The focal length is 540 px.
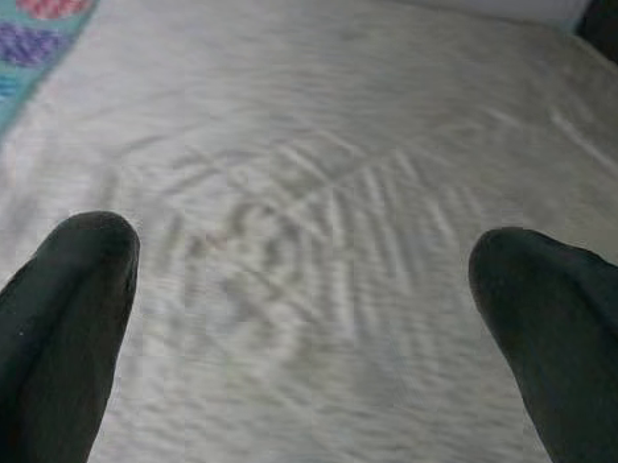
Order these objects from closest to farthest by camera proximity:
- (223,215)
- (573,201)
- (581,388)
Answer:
(581,388), (223,215), (573,201)

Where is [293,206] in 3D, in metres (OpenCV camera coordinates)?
(-0.020, -0.031, 0.662)

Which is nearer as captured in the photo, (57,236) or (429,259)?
(57,236)

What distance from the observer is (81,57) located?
0.81 metres

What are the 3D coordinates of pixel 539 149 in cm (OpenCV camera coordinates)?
(39.6, -14.2, 94.5)

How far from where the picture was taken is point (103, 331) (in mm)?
84

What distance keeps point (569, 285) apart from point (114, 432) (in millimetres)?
404

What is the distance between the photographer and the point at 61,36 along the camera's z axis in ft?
2.78

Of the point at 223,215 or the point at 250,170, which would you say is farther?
the point at 250,170

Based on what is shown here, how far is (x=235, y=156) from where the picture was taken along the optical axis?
2.345ft

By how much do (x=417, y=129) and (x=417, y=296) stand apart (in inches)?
15.13

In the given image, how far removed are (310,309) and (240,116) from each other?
0.37 meters

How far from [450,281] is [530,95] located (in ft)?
2.21

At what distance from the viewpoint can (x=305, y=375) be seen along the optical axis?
1.594 ft

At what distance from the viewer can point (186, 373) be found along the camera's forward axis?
0.46 metres

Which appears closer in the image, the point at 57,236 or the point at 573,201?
the point at 57,236

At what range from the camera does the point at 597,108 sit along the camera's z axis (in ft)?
3.83

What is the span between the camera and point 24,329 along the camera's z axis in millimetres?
62

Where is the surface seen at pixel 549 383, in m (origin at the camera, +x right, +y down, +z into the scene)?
(0.035, 0.022, 0.082)

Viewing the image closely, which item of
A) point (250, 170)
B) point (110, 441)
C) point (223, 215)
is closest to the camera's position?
point (110, 441)

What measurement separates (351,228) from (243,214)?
0.13m

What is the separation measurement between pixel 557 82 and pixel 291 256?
931 mm

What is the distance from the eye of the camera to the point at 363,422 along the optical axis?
0.47 meters
